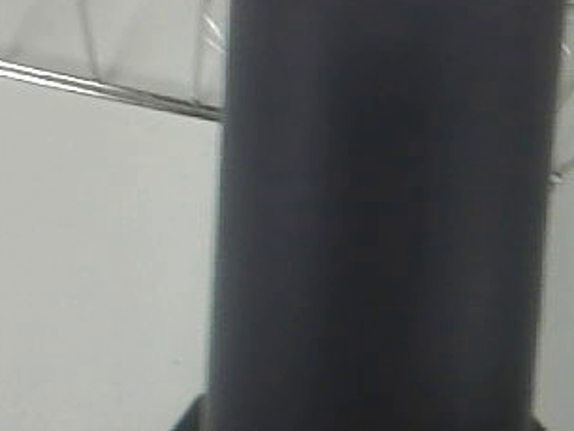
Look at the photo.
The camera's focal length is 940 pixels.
> Tell me the distance from the camera to the point at (183, 140). (Unit: mm)
368 millimeters, roughly.
> Checking: how far is the point at (326, 234) from my camera right now in mm?
Roughly 85 millimeters from the viewpoint.
> Please compare the point at (185, 89) and the point at (431, 153) and say which is nearer to the camera.
The closer one is the point at (431, 153).
> Please determine how far apart the point at (326, 234) and the point at (390, 115) are. (Unit: mm)
I get 12 millimeters.
> Tell me the distance from the viewpoint to the point at (335, 172). (Unit: mm)
It's about 85 millimeters away.
> What distance is there between the point at (183, 140) and the point at (335, 172) in mm?
Around 287 millimeters, point to point.
